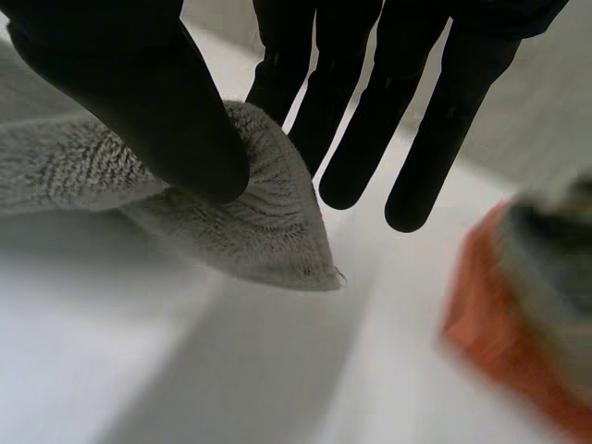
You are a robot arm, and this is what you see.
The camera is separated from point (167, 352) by 17.1 centimetres.
